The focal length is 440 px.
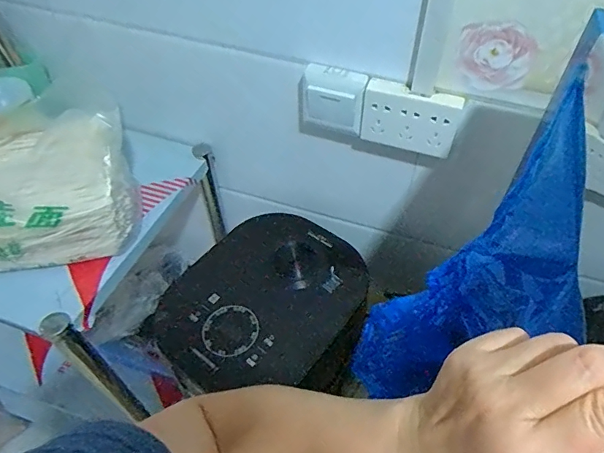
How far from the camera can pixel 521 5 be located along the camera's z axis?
45.4cm

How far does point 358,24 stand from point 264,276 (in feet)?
2.041

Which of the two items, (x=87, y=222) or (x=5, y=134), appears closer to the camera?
(x=87, y=222)

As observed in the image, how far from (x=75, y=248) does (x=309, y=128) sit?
36.0cm

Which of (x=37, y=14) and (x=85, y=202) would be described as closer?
(x=85, y=202)

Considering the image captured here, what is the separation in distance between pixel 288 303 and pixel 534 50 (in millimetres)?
451

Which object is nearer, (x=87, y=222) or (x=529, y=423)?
(x=529, y=423)

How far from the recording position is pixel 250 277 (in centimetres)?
66.7

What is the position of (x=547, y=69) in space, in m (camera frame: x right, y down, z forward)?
(0.281, -0.180, 0.487)

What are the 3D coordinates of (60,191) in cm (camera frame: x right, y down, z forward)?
(-31.6, -4.6, 60.6)

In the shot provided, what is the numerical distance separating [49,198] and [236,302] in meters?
0.279

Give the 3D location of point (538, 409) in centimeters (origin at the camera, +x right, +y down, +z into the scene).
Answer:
(9.3, 7.2, 16.8)

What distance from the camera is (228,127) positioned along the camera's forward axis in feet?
3.099

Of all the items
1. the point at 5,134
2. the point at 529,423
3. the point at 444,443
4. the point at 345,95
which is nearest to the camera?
the point at 529,423

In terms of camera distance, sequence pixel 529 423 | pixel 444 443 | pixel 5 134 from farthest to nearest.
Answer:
pixel 5 134 → pixel 444 443 → pixel 529 423

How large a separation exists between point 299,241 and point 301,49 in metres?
0.621

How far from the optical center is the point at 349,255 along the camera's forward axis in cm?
68.2

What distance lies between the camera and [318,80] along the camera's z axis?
0.592 metres

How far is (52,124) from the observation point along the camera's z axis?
2.159 feet

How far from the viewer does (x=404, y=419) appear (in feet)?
0.748

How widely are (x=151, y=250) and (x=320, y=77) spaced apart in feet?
1.969

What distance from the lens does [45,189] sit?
61.0cm

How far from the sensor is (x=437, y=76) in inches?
21.33
